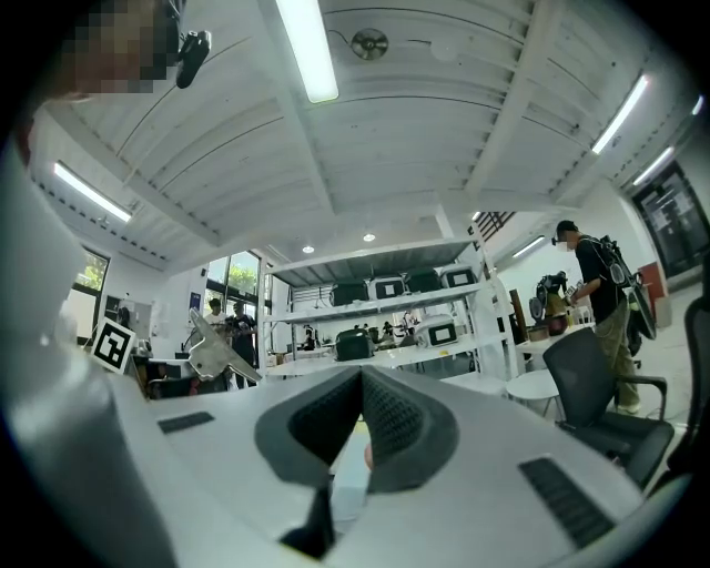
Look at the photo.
Estimate how far from the lens the surface at (480, 222) is. Measure in meters.
4.35

Tell me which of the surface at (284, 137) and the surface at (263, 236) sits nearer to the lens.
surface at (284, 137)

From the surface at (242, 165), how far is the surface at (396, 280)? Measure in meters.
1.97

Roughly how far is the surface at (480, 222) from the surface at (272, 236) in the actual scene? Measure in meters.
5.57

I'd like the distance from the camera to the surface at (272, 236). Measure in meters.
2.18

how far away is the surface at (300, 192) from the surface at (284, 137)
Measure in meters.
0.73

